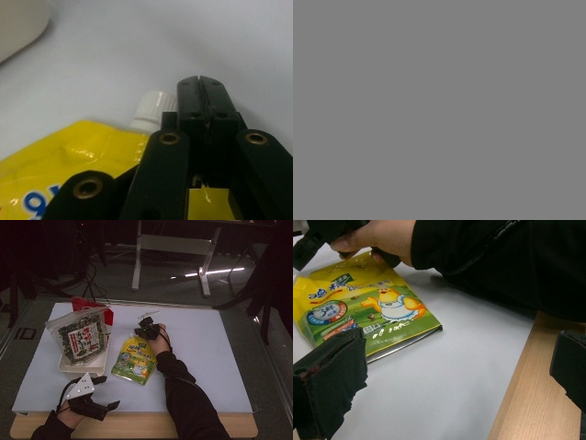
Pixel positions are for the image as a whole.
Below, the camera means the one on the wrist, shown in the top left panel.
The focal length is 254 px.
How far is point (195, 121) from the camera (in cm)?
7.6
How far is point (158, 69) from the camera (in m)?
0.146
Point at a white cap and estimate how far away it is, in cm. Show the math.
Position in the image: (153, 106)
Endpoints: (146, 131), (163, 92)
Size in pixels = √((163 − 146)² + (131 − 92)²) = 43 px
True size ≈ 1.6 cm
Distance = focal length × true size ÷ size in pixels = 254 × 1.6 ÷ 43 = 9.5 cm
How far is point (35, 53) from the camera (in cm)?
15.7
